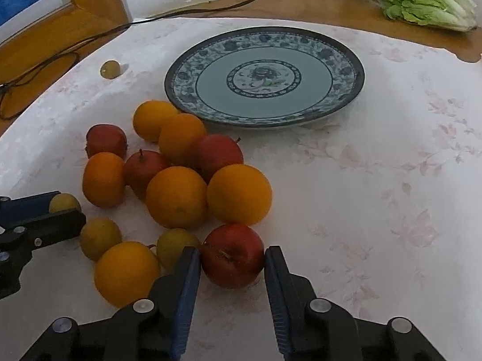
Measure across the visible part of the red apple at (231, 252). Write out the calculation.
Actual size ~ 3.0 cm
Edge pixels: (229, 223), (235, 289)
Size in the image = sqrt((235 - 229)**2 + (289 - 223)**2) = 66 px
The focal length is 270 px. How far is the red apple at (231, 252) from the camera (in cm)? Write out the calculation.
Depth = focal length * actual size / size in the image = 270 * 3.0 / 66 = 12.3 cm
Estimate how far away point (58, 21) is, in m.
0.397
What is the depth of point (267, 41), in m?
0.270
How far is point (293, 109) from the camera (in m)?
0.198
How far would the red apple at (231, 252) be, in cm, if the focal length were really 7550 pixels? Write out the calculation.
Depth = focal length * actual size / size in the image = 7550 * 3.0 / 66 = 343.2 cm
